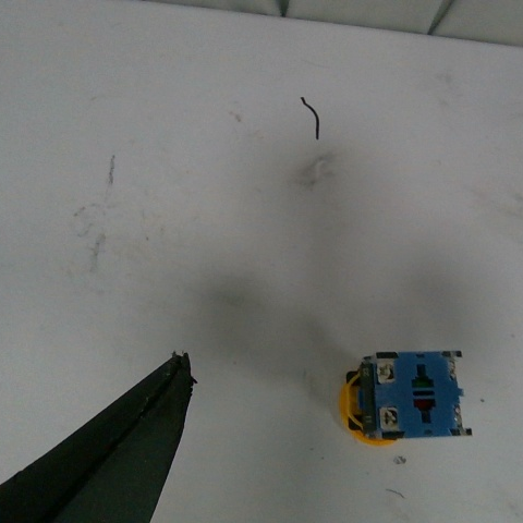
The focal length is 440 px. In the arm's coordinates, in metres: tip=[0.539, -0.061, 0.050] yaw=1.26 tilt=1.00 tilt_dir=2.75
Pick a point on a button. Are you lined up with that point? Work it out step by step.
Button: at (411, 394)
Where the gripper would land if it went straight down: (306, 424)
Offset right in the image ≈ 0.029 m
Offset up in the image ≈ 0.002 m
Image right, in the arm's axes = (cos(yaw), sin(yaw)) = (cos(1.26), sin(1.26)) = (0.306, 0.952)
Image up, in the arm's axes = (-sin(yaw), cos(yaw)) = (-0.952, 0.306)
Move = offset right × image right + offset up × image up = 0.029 × (0.306, 0.952) + 0.002 × (-0.952, 0.306) = (0.007, 0.028) m
New position = tip + move = (0.539, -0.061) + (0.007, 0.028) = (0.546, -0.033) m
Length of the move = √(0.007² + 0.028²) = 0.029 m
Lined up (within 0.02 m)? 0.029 ≥ 0.02, so no
